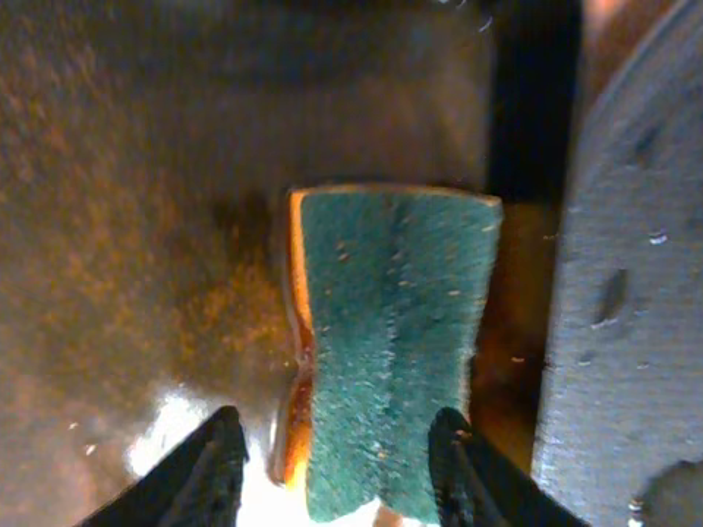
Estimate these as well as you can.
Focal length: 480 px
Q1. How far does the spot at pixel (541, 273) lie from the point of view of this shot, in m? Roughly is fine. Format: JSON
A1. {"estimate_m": 0.13}

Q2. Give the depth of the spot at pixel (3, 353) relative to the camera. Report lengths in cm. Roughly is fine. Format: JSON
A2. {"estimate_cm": 13}

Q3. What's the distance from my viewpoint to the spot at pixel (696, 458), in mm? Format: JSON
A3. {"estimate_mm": 175}

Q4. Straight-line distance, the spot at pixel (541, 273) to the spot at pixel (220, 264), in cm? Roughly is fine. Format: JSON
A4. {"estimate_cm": 9}

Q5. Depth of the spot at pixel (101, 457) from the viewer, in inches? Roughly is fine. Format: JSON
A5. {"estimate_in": 5}

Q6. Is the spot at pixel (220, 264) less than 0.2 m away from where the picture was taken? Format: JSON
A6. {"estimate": true}

